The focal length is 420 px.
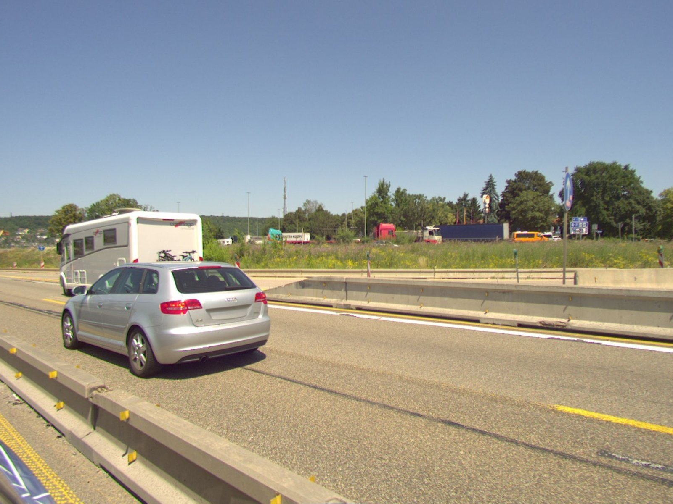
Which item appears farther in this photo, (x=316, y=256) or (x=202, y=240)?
(x=316, y=256)

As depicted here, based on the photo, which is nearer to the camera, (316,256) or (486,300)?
(486,300)

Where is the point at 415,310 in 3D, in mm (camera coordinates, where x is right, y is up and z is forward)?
(1761, -1260, 9296)

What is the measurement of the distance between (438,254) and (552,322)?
16490 mm

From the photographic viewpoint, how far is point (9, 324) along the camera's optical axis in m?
9.68

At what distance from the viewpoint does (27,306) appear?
13089 mm

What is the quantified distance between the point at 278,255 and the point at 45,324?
883 inches

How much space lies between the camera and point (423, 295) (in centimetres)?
927

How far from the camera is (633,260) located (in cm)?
2157

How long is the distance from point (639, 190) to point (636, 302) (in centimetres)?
9002

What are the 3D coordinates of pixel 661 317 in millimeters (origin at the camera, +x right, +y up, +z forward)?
(5031, -991, 6455)

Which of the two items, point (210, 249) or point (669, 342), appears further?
point (210, 249)

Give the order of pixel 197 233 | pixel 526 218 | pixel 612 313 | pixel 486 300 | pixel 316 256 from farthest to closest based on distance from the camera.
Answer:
pixel 526 218 > pixel 316 256 > pixel 197 233 > pixel 486 300 > pixel 612 313

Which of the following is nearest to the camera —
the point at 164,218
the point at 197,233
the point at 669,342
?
the point at 669,342

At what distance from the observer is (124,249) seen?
12334 millimetres

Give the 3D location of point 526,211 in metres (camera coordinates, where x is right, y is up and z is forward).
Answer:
(33.73, 7.00, 74.13)

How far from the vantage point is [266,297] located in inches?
213

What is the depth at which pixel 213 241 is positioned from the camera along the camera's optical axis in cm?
1325

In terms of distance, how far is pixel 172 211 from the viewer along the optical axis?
12.3 m

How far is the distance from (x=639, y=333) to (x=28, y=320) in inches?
498

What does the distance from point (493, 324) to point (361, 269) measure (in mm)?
16774

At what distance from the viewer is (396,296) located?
975cm

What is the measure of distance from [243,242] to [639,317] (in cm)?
2956
